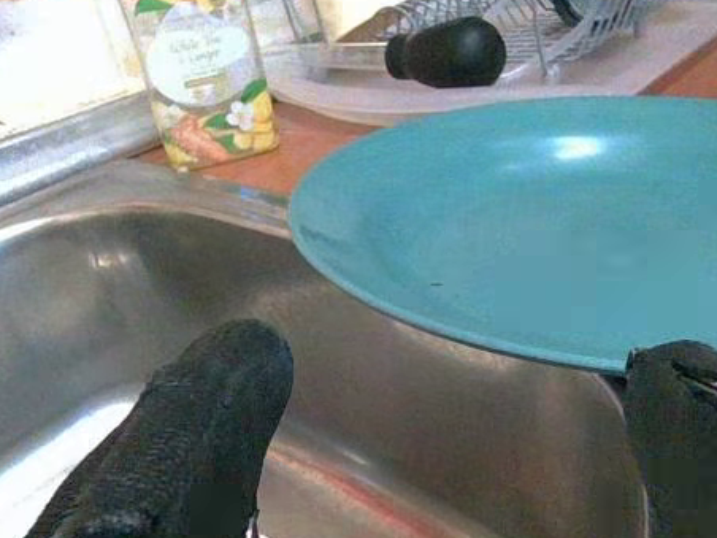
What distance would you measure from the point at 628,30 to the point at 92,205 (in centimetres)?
43.1

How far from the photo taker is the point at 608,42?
1.662 feet

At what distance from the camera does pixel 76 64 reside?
1.544ft

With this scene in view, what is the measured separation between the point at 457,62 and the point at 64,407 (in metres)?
0.32

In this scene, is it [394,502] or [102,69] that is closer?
[394,502]

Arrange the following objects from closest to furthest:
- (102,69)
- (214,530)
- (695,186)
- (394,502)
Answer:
(214,530) → (695,186) → (394,502) → (102,69)

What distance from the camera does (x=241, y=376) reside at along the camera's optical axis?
85 mm

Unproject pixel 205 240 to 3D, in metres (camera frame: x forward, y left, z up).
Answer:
(0.357, 0.083, 0.015)

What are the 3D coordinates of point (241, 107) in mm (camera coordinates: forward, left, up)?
(415, 73, 101)

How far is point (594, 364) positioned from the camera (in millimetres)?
130

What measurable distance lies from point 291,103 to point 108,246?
20.0 cm

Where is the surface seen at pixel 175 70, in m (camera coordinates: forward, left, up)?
(0.394, 0.108, 0.117)

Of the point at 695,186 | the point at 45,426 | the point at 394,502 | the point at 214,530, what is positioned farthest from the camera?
the point at 45,426

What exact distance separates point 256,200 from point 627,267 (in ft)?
0.67

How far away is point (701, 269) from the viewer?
0.21 metres

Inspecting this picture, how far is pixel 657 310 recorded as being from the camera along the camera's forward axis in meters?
0.20

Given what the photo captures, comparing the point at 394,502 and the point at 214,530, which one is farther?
the point at 394,502

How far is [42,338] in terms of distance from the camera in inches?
15.12

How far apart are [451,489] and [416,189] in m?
0.14

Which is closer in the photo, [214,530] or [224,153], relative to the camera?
[214,530]

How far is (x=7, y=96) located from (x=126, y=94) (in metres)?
0.08

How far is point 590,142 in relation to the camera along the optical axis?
0.993 ft

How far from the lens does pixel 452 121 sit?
31.2cm
